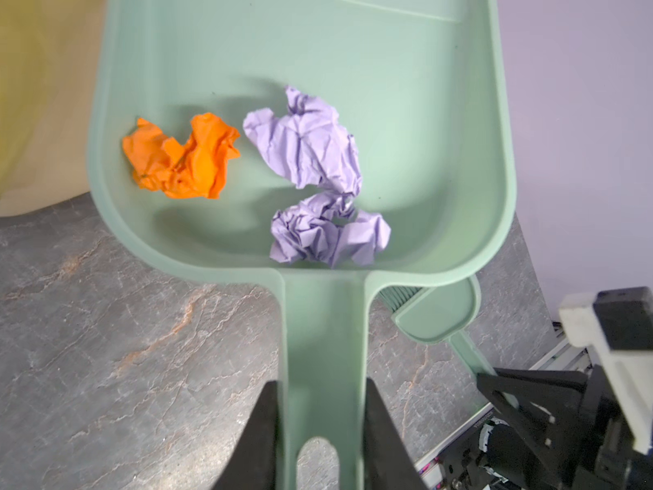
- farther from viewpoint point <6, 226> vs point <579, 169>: point <579, 169>
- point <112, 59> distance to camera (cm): 8.4
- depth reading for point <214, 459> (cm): 27.9
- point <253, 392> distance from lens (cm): 30.5
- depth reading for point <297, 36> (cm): 11.9
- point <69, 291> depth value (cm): 24.8
